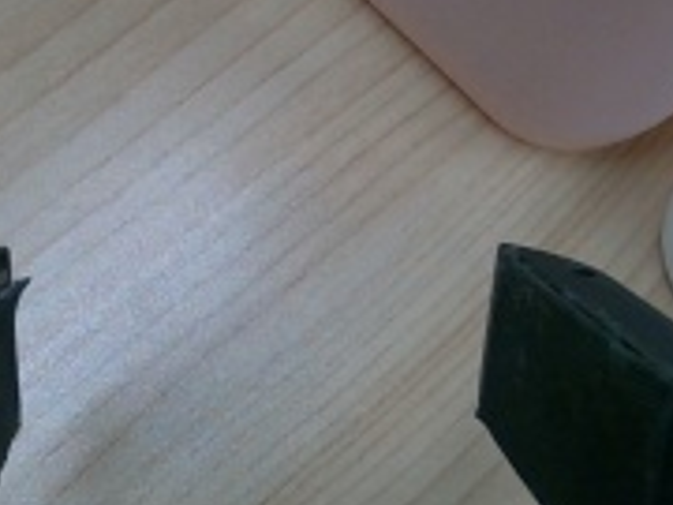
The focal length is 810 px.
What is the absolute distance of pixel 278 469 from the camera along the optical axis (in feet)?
0.487

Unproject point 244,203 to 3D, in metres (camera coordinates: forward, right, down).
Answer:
(0.163, -0.019, -0.010)

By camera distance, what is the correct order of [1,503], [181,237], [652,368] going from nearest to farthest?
[652,368] → [1,503] → [181,237]

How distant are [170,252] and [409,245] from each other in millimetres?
47

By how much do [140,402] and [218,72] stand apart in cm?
7.1

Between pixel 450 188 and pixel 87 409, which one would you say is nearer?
pixel 87 409

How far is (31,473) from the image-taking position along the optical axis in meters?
0.139

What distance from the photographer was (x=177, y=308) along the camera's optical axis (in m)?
0.153

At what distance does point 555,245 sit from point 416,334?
3.5 centimetres

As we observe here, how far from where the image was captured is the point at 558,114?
16.6 centimetres

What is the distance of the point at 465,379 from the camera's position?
161mm

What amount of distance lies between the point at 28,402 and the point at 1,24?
8.1cm

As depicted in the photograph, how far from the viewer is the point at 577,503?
0.090m

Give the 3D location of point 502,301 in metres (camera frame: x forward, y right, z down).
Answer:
(0.105, 0.019, 0.006)

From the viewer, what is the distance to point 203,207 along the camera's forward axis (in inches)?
6.32

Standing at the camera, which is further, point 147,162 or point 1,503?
point 147,162

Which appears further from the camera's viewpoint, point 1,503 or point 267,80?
point 267,80

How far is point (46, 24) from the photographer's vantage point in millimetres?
166

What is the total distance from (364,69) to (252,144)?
1.18 inches

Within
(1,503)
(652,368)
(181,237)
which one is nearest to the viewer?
(652,368)

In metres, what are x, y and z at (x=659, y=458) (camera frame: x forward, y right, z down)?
(0.077, 0.027, 0.018)

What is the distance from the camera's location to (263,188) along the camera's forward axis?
0.164 metres

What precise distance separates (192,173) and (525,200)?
0.067 m
